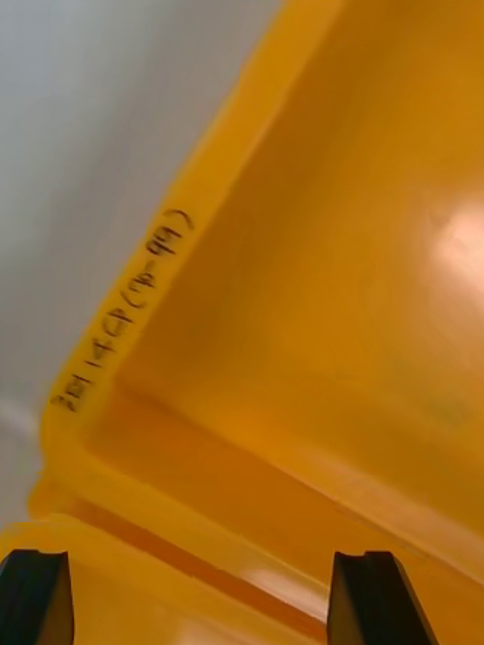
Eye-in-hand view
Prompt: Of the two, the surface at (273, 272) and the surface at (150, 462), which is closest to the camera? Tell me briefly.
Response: The surface at (150, 462), by the look of it.

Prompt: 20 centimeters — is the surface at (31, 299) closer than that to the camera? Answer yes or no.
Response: No.

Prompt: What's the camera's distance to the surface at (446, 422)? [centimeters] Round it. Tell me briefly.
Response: Looks like 28 centimeters.

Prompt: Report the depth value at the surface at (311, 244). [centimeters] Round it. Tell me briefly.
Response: Estimated at 26 centimeters.

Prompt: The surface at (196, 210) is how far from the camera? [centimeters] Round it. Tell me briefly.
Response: Depth: 18 centimeters.

